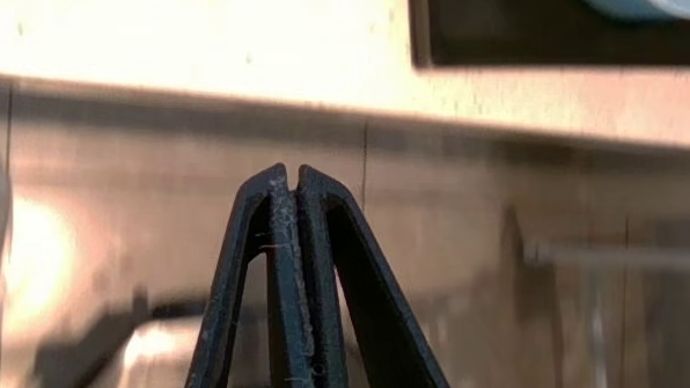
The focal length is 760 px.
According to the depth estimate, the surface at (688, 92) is 491 mm from the camera.
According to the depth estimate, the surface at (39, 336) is 1044 mm from the camera.
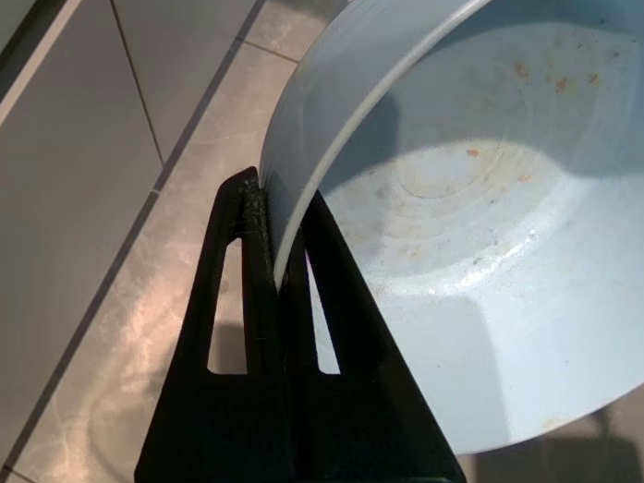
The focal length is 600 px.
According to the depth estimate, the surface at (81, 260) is 481 mm from the camera.
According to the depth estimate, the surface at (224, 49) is 641 mm from the camera.
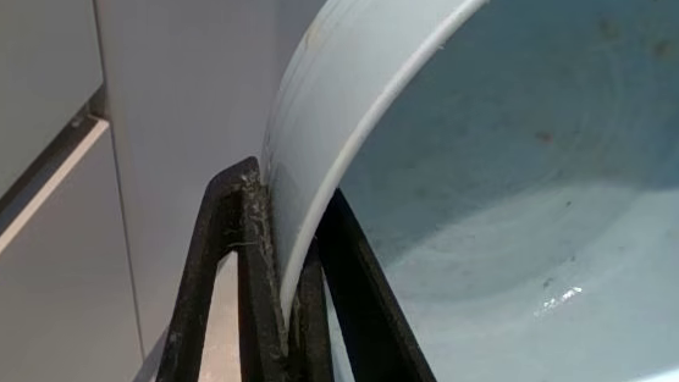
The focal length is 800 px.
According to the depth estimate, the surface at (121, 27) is 485 mm from the camera.
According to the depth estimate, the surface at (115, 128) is 518 mm from the camera.
